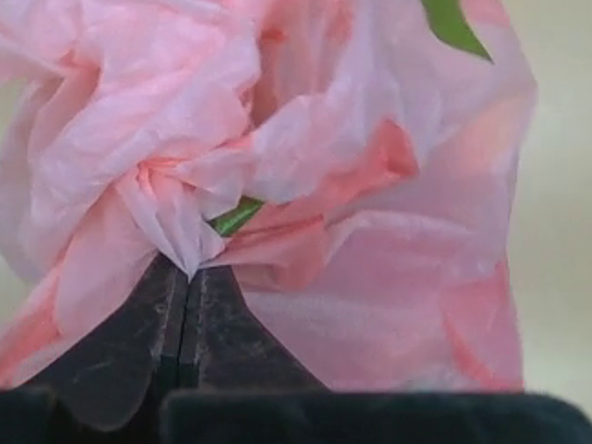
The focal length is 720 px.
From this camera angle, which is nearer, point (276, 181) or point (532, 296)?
point (276, 181)

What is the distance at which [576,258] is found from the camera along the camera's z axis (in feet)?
1.110

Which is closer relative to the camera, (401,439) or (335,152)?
(401,439)

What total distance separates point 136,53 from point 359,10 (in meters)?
0.049

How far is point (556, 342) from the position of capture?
336 millimetres

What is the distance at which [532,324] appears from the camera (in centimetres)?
33.5

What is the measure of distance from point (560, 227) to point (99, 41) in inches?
9.95

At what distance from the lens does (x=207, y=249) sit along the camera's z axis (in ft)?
0.448

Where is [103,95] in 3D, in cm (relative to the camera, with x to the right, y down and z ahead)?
(-3.9, -2.6, 14.2)

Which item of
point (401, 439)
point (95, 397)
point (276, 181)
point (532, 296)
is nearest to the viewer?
point (401, 439)

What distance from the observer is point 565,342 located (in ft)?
1.105

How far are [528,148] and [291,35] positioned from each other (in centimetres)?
20.4

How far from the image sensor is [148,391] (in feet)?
0.250

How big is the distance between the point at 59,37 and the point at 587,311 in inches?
10.79

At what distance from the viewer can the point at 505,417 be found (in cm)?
3.4

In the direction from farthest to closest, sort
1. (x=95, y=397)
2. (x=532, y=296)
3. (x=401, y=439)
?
(x=532, y=296) > (x=95, y=397) > (x=401, y=439)

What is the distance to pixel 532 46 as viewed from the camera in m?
0.337

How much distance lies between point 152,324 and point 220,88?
0.196ft

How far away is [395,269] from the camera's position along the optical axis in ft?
0.553

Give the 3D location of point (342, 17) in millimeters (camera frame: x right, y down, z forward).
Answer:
(10, -45, 157)

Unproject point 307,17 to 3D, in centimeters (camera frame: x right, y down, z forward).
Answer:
(0.3, -4.7, 16.2)

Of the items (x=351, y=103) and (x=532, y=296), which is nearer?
(x=351, y=103)
